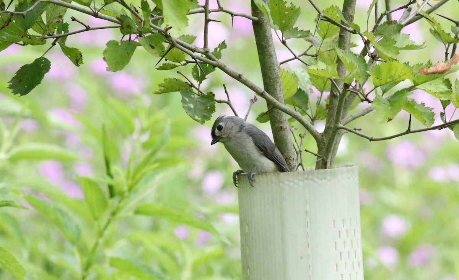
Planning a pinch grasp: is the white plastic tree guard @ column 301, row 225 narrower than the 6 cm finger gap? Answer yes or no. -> no
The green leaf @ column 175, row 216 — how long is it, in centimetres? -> 8.8 cm
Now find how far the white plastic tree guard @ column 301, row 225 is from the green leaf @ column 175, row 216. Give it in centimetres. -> 19.2 cm
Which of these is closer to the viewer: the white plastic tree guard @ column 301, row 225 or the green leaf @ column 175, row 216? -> the white plastic tree guard
